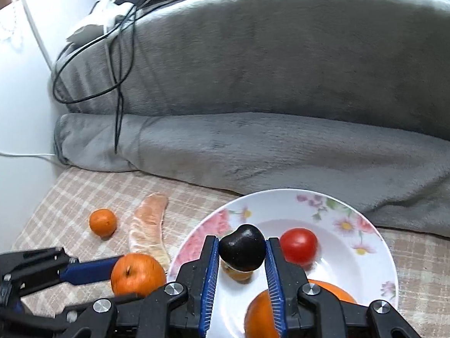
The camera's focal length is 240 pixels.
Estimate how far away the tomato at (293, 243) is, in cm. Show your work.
Physical span ≈ 3.1 cm
Opposite edges: (279, 238), (316, 252)
Span in the image = √((316 - 279)² + (252 - 238)²) = 40 px
Distance = focal length · physical span / span in the image = 240 · 3.1 / 40 = 18.6 cm
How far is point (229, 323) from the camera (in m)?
0.166
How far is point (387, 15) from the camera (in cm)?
11.3
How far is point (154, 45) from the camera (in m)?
0.218
